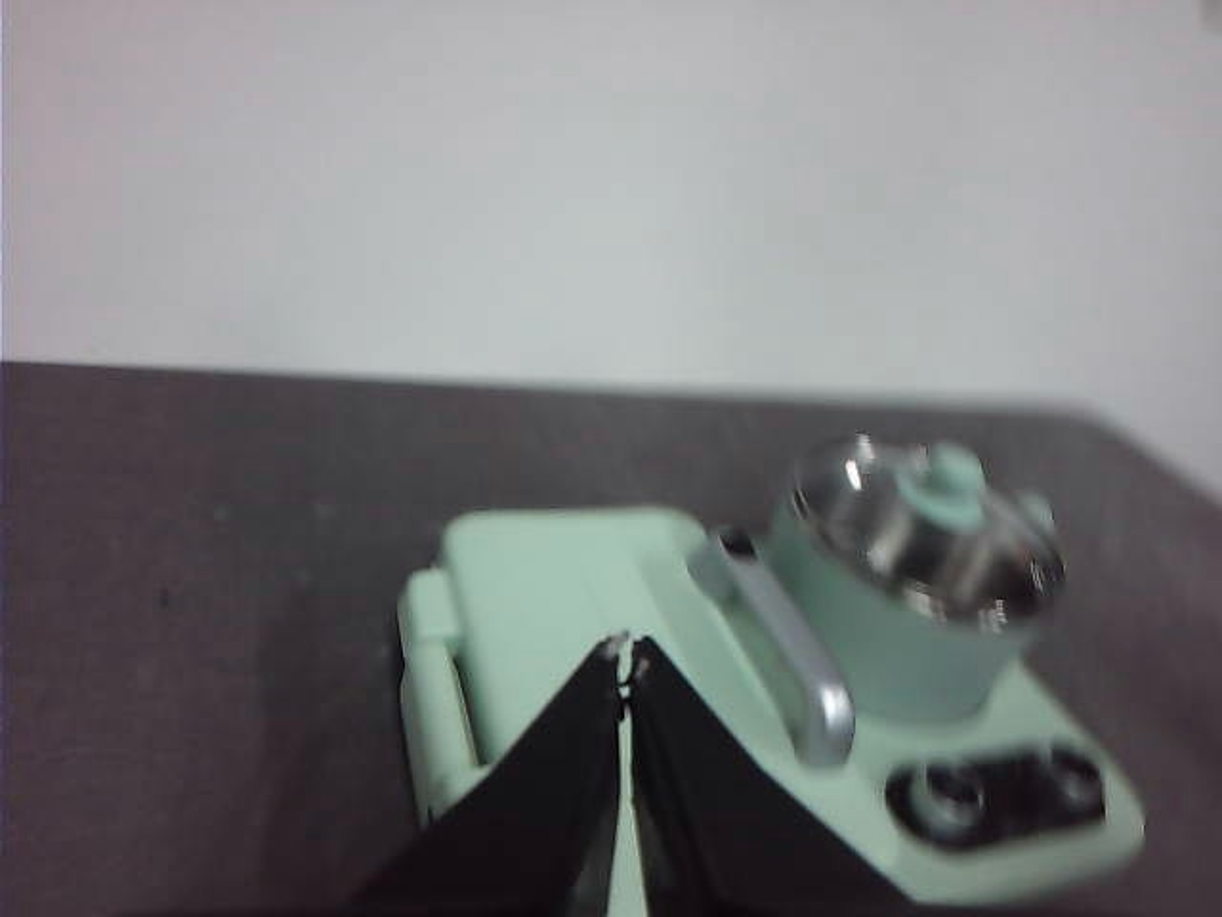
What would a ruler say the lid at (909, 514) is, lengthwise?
0.148m
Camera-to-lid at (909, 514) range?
0.483m
